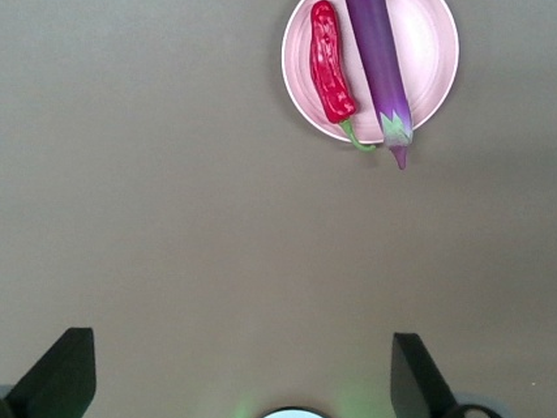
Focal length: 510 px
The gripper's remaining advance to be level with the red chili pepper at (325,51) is 41 cm.
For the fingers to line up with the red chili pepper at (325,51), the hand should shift 6 cm to the right.
